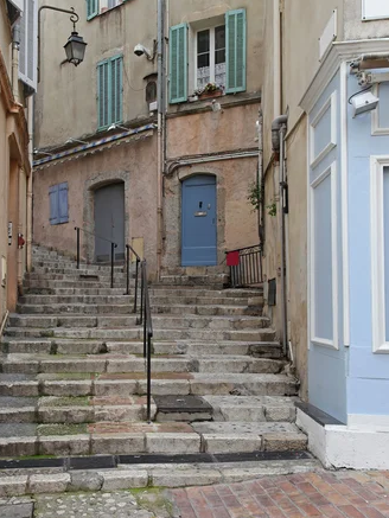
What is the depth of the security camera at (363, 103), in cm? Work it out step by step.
Edge pixels: (352, 107), (378, 98)
Real span ≈ 21.5 cm
Span in pixels = √((378 − 352)² + (107 − 98)²) = 28 px
Focal length ≈ 570 px
Distance = focal length × real span / span in pixels = 570 × 21.5 / 28 = 437.7 cm
